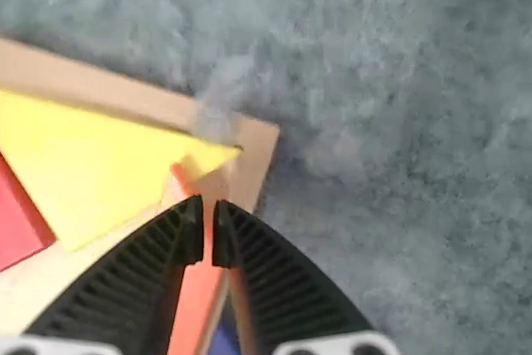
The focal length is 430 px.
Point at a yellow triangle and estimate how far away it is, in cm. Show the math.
Position in the image: (92, 168)
Edge pixels: (66, 247), (99, 114)
Size in pixels = √((99 - 66)² + (247 - 114)²) = 137 px
True size ≈ 4.7 cm
Distance from the camera = focal length × true size / size in pixels = 430 × 4.7 / 137 = 14.8 cm
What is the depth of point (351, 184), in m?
0.153
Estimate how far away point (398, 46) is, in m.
0.148
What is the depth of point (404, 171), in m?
0.152
